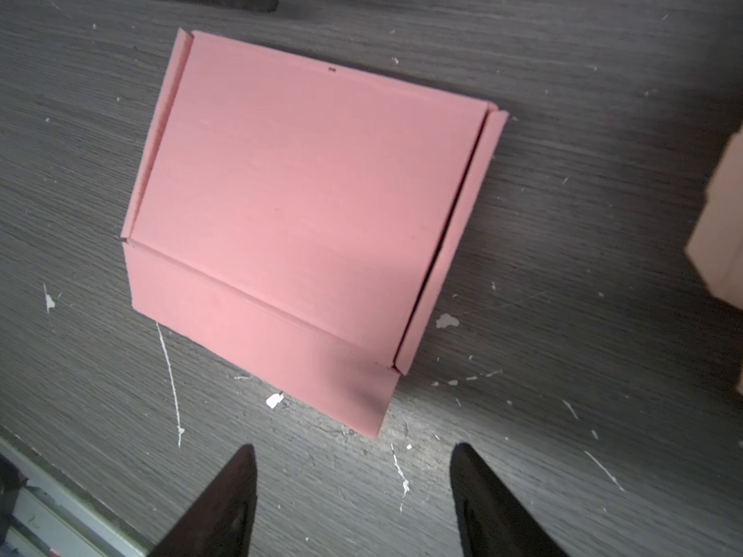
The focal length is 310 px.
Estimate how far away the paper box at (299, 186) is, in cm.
12.6
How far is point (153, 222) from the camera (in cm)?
15.1
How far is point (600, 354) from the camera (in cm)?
13.9
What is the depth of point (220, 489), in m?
0.075
